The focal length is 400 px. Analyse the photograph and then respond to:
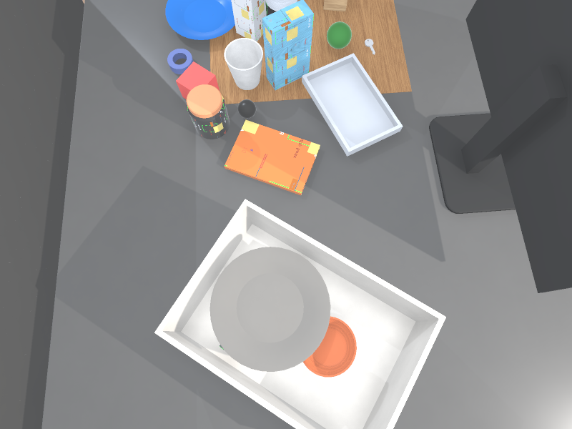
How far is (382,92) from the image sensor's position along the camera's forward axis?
0.885 m

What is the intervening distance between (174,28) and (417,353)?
0.846 metres

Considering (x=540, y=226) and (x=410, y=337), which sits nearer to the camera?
(x=540, y=226)

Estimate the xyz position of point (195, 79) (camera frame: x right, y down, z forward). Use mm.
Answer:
(-189, -282, 826)

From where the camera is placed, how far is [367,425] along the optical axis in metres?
0.666

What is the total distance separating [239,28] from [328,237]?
52.7 centimetres

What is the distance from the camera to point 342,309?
2.437ft

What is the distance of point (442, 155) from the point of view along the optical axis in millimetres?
829

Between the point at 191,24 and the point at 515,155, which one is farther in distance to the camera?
the point at 191,24

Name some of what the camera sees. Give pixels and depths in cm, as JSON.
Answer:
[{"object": "ball", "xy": [247, 109], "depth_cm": 83.2}, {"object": "plate", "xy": [200, 18], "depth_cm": 94.1}, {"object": "jar", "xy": [208, 111], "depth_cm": 75.8}, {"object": "bowl", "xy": [334, 350], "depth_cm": 66.5}]

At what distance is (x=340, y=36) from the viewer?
87.1cm

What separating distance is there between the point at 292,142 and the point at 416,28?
42.7cm

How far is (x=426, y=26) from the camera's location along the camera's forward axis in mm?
940

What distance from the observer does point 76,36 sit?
3.319 feet

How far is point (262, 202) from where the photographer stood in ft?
2.654

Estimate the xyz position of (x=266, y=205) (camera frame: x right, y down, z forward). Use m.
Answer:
(-0.040, -0.018, 0.807)

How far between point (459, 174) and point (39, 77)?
903 millimetres

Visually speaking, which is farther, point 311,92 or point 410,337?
point 311,92
